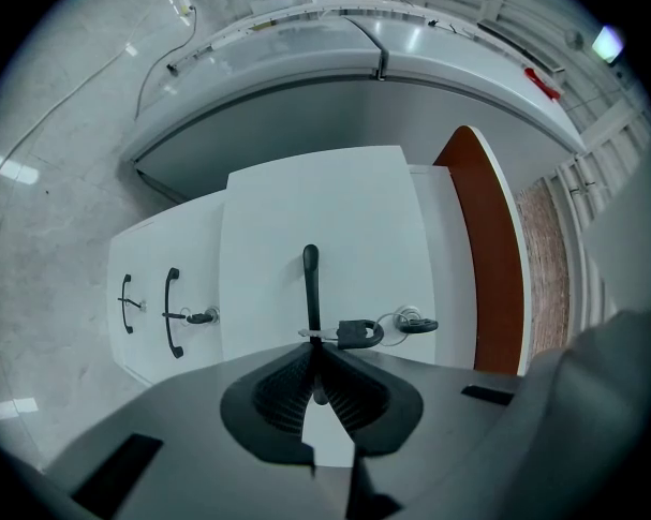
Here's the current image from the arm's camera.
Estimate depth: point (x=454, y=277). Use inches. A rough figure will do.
It's about 6 inches away.
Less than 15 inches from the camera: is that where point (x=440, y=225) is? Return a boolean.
true
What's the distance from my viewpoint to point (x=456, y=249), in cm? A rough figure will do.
That's 16 centimetres.
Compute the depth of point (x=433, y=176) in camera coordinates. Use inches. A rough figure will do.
Around 7 inches.
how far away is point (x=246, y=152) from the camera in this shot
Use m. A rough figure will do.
The depth is 0.37 metres.
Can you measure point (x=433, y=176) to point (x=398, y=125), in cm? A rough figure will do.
Just about 24 centimetres.
